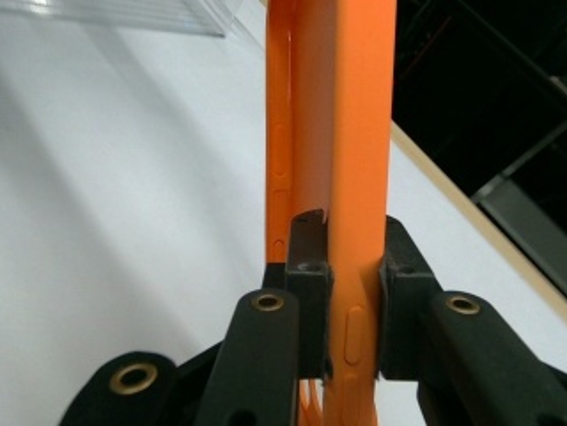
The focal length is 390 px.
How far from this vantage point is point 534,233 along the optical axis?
4.791 feet

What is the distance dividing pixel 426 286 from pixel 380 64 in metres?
0.040

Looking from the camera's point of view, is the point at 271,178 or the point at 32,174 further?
the point at 32,174

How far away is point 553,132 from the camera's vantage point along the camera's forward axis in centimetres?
131.3

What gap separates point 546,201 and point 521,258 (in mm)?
1235

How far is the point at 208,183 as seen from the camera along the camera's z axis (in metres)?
0.237

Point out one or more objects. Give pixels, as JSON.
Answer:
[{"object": "case", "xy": [332, 160]}]

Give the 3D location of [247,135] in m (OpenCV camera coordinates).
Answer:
(-0.027, -0.057, 0.288)

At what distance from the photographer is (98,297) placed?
0.165 metres

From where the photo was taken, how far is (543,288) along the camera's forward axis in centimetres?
40.6

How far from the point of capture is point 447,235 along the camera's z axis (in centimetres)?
34.0

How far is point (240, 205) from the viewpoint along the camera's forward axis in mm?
238

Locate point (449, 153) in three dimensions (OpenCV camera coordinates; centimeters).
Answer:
(62.4, -22.3, 141.3)

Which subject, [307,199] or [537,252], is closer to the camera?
[307,199]

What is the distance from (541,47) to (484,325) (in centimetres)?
135.1

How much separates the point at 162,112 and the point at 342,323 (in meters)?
0.224

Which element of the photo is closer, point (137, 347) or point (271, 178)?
point (271, 178)

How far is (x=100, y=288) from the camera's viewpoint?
16.8cm
